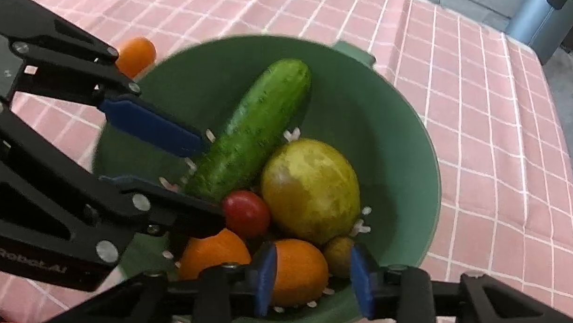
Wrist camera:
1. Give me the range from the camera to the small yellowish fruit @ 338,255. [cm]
That's 20.8 cm.
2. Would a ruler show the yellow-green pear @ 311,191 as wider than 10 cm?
nope
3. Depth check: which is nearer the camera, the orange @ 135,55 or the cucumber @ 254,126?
Closer: the cucumber
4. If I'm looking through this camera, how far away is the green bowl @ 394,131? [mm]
I'd say 231 mm.
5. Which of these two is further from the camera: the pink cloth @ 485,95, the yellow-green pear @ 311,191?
The pink cloth is more distant.
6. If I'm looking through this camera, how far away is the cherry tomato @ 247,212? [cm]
19.7 cm.
